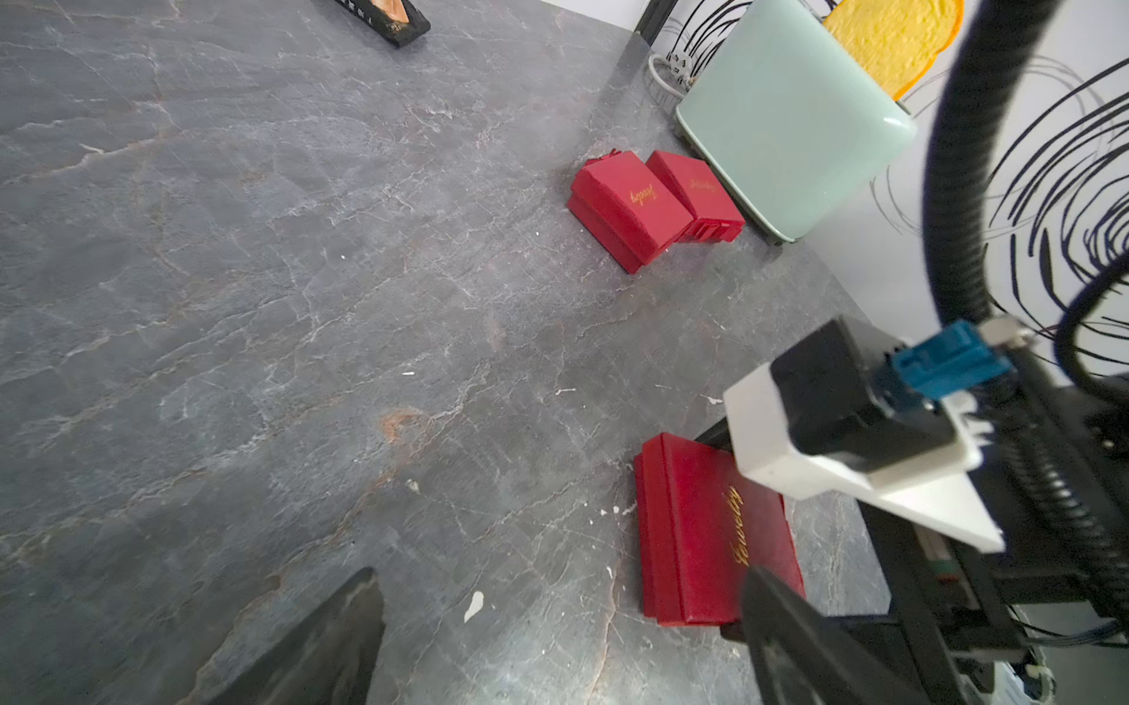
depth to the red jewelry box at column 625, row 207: 30.4 centimetres
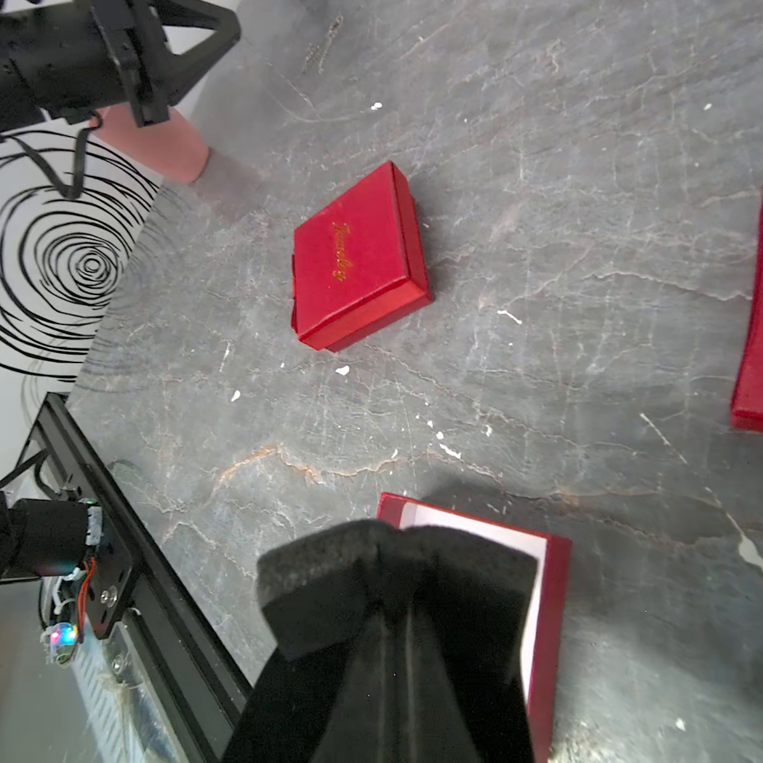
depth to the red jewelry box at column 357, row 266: 25.3 centimetres
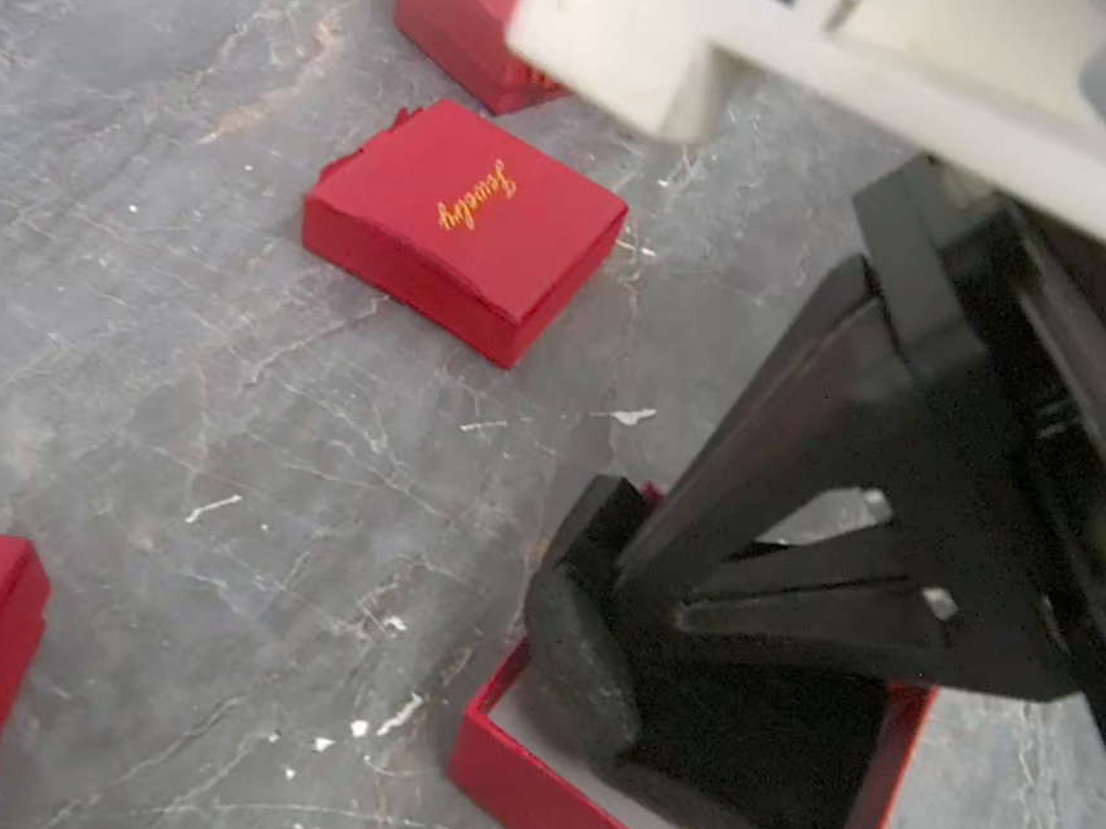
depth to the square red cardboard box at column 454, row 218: 29.1 centimetres
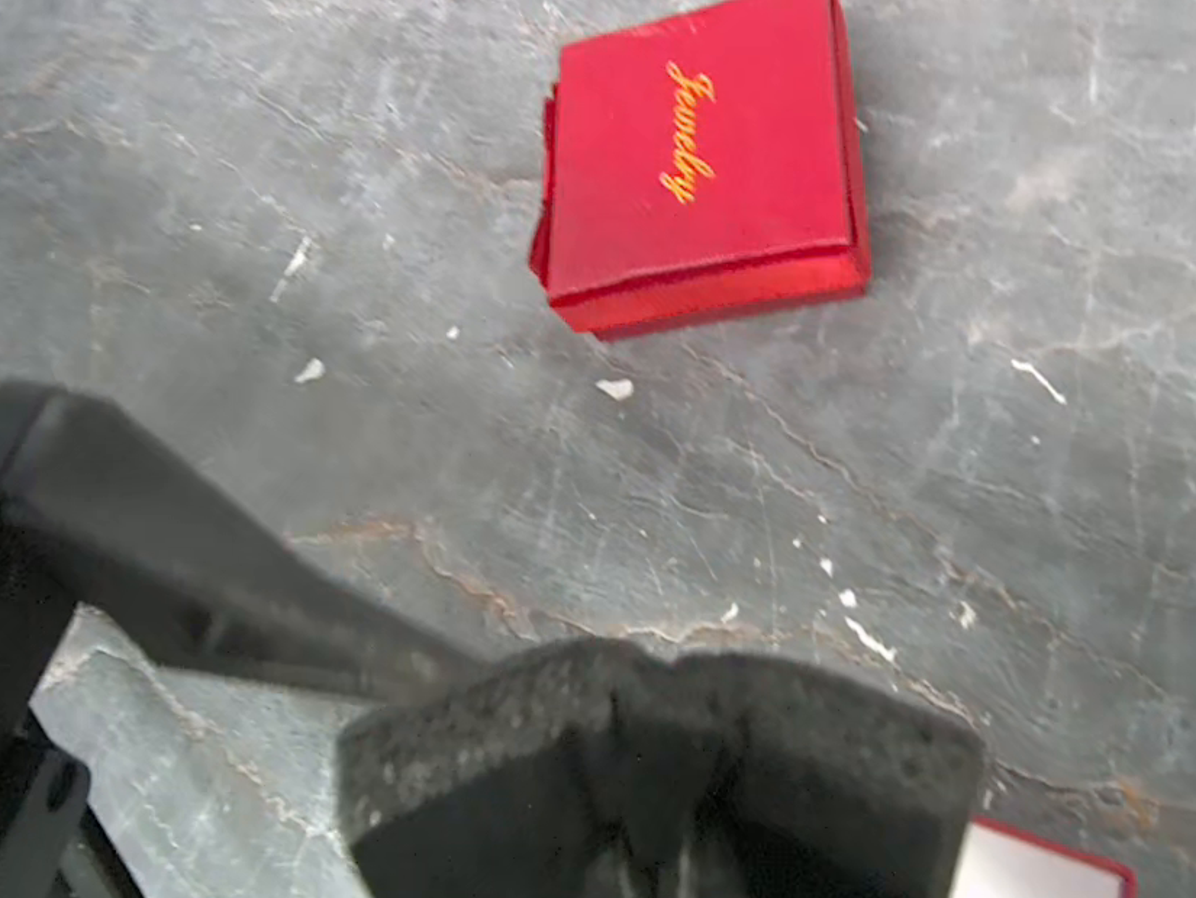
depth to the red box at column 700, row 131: 26.9 centimetres
